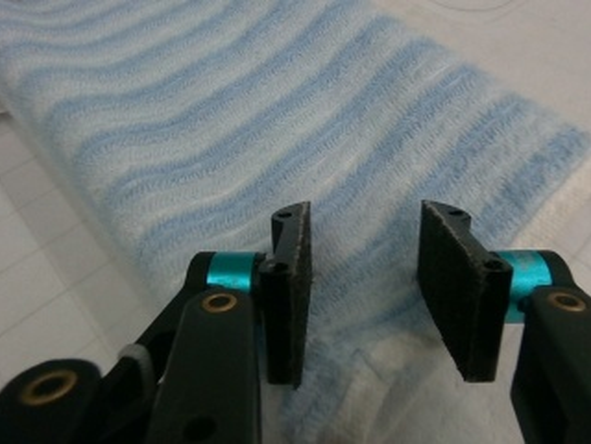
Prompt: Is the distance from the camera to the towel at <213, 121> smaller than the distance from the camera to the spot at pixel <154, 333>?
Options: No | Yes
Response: No

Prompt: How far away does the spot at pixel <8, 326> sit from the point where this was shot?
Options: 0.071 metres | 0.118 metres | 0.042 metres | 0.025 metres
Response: 0.118 metres

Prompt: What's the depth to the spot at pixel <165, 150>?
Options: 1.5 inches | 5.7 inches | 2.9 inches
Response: 5.7 inches

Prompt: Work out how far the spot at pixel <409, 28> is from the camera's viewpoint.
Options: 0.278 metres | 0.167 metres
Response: 0.167 metres

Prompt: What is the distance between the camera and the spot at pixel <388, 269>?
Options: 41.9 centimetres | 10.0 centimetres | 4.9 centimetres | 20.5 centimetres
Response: 10.0 centimetres

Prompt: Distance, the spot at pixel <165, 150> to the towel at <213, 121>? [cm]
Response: 2.2 centimetres

